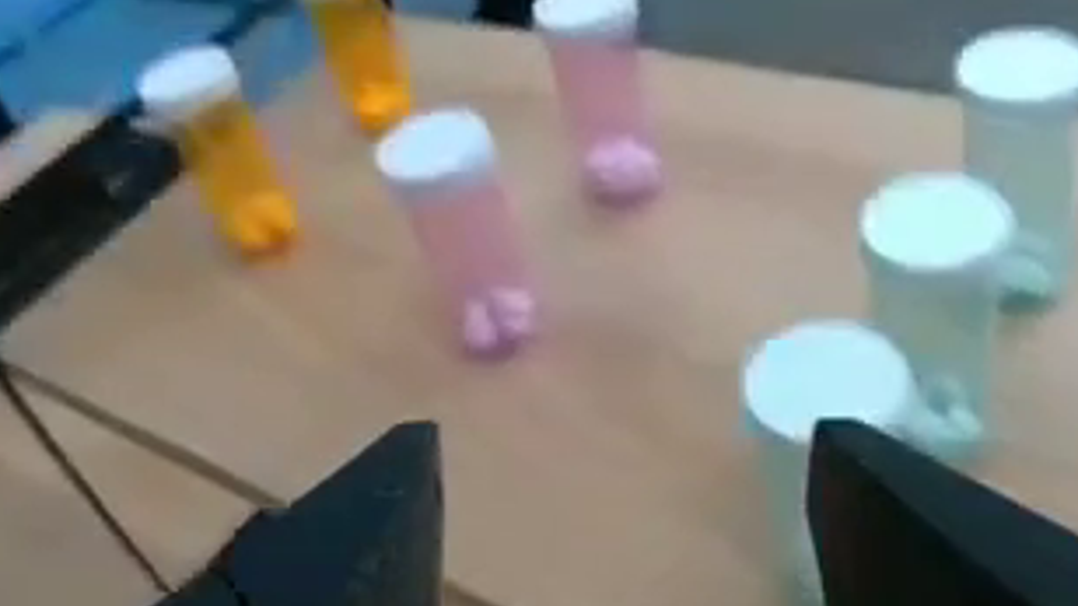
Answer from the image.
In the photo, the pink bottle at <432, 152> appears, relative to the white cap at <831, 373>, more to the left.
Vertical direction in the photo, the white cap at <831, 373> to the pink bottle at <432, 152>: up.
